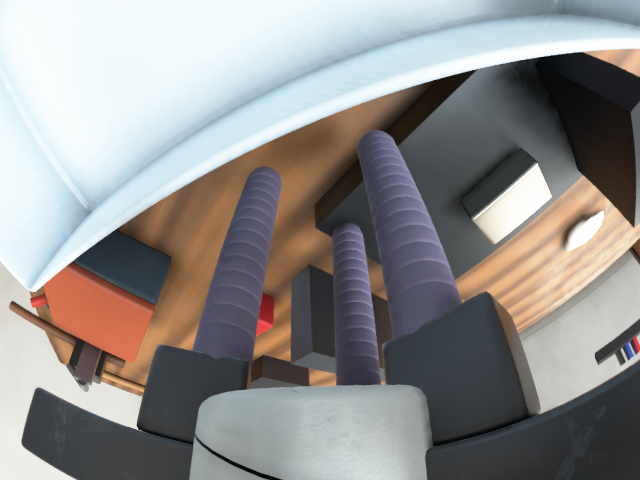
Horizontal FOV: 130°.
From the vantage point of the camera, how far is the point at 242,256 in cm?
8.5

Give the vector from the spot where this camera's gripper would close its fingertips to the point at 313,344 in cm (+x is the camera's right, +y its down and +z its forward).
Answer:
(-0.8, 8.2, 0.0)

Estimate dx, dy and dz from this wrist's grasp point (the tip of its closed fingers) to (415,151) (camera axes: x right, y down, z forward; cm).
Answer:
(4.2, -1.5, -1.1)

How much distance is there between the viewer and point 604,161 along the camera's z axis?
8.8cm

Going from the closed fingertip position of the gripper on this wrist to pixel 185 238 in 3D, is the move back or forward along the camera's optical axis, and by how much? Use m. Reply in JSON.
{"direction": "forward", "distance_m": 0.049}

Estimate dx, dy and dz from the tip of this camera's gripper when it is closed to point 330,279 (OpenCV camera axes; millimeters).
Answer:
(2, 54, 44)

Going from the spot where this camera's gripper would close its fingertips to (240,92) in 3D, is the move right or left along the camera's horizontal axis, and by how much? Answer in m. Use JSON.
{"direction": "left", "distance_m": 0.039}

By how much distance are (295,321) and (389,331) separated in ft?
0.234

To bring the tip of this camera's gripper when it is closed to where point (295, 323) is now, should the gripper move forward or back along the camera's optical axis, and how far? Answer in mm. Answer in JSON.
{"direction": "forward", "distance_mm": 22}

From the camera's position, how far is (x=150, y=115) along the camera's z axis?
0.110m

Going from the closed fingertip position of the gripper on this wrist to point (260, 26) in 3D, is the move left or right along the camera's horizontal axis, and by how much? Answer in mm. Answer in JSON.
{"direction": "left", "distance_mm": 28}

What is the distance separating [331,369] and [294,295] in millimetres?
52

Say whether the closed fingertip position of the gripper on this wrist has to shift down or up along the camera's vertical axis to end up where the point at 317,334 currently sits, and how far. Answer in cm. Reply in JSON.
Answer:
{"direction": "down", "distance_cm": 7.8}

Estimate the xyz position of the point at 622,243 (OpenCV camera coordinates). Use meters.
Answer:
(0.419, 0.005, 0.228)

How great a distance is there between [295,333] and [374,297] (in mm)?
73

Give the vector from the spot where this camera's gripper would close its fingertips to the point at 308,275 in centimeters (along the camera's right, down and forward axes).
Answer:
(-1.2, 5.0, 3.4)

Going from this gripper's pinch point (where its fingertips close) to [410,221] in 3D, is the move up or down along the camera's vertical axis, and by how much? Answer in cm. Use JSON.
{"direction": "down", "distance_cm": 2.3}

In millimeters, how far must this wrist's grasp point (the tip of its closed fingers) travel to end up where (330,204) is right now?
19

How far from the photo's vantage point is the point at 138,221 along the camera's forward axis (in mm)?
173

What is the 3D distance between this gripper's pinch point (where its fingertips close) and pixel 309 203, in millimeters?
37
